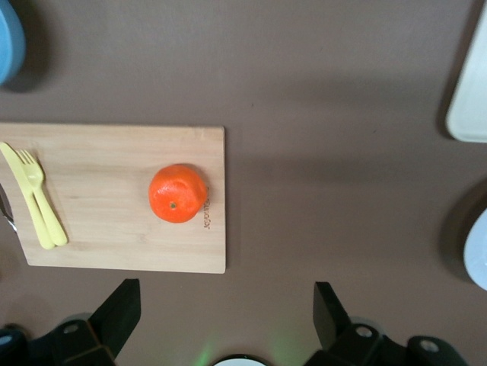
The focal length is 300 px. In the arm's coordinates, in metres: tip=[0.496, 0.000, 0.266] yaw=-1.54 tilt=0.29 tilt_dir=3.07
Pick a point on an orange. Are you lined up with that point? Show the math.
Orange: pixel (178, 194)
Going straight down, the gripper lands at: (243, 159)
Gap right in the image ~ -0.079 m
Gap up in the image ~ -0.024 m
Image right, in the arm's axes = (cos(yaw), sin(yaw)) = (cos(-1.54), sin(-1.54)) = (0.031, -1.000)
Image up, in the arm's axes = (-sin(yaw), cos(yaw)) = (1.000, 0.031)
Move = gap right * image right + gap up * image up = -0.079 * (0.031, -1.000) + (-0.024) * (1.000, 0.031) = (-0.026, 0.078) m
Goal = tip + move = (0.496, 0.000) + (-0.026, 0.078) = (0.470, 0.078) m
Length of the move = sqrt((-0.026)**2 + 0.078**2) = 0.082 m
Lined up (within 0.02 m)? 0.082 >= 0.02, so no
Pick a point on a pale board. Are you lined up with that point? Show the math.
Pale board: pixel (100, 168)
Going straight down, the gripper lands at: (243, 159)
Gap right in the image ~ -0.199 m
Gap up in the image ~ -0.006 m
Image right, in the arm's axes = (cos(yaw), sin(yaw)) = (cos(-1.54), sin(-1.54)) = (0.031, -1.000)
Image up, in the arm's axes = (-sin(yaw), cos(yaw)) = (1.000, 0.031)
Move = gap right * image right + gap up * image up = -0.199 * (0.031, -1.000) + (-0.006) * (1.000, 0.031) = (-0.012, 0.199) m
Goal = tip + move = (0.496, 0.000) + (-0.012, 0.199) = (0.484, 0.199) m
Length of the move = sqrt((-0.012)**2 + 0.199**2) = 0.199 m
Lined up (within 0.02 m)? 0.199 >= 0.02, so no
